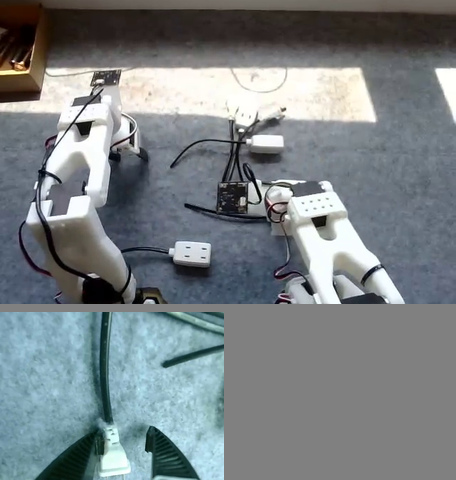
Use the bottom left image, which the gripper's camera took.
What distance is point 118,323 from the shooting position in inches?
3.67

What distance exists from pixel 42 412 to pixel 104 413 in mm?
39

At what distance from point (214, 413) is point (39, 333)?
0.131 m

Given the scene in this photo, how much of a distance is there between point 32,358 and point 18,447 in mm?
62

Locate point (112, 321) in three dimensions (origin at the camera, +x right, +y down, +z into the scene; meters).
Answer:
(0.000, -0.041, 0.092)

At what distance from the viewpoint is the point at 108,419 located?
11.4 centimetres

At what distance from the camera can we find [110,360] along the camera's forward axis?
101mm

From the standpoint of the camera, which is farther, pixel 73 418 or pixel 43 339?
pixel 73 418

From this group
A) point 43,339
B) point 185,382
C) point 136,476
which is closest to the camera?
point 43,339

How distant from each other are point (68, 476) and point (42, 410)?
0.150 feet

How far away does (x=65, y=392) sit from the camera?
0.343 ft

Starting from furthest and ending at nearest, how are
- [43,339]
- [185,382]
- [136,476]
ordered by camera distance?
[136,476] > [185,382] > [43,339]

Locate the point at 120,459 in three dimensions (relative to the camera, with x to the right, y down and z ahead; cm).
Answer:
(0.6, 4.2, 11.1)

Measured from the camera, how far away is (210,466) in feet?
0.491

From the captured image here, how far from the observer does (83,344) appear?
96 mm

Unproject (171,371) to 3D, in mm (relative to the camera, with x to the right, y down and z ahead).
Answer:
(39, -16, 108)

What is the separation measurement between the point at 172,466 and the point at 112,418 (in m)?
0.049

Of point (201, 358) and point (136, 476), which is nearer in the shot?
point (201, 358)

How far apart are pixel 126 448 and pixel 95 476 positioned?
0.119 ft

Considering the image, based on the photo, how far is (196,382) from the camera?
11.4cm

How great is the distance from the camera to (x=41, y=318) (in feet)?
0.287

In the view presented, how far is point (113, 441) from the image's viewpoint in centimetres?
11.2
